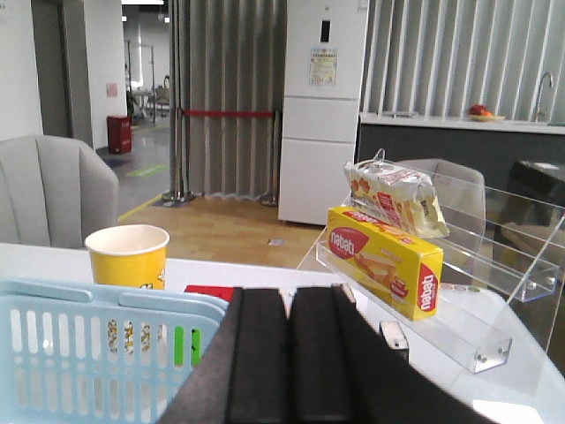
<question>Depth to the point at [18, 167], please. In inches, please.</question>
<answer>64.6 in</answer>
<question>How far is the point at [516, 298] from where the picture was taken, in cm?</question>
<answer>43.2 cm</answer>
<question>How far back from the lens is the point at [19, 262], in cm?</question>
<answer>93.9 cm</answer>
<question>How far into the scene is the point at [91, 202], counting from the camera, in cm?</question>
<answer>179.0 cm</answer>
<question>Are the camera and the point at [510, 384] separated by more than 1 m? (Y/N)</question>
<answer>N</answer>
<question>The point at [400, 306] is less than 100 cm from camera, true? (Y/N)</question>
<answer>Y</answer>
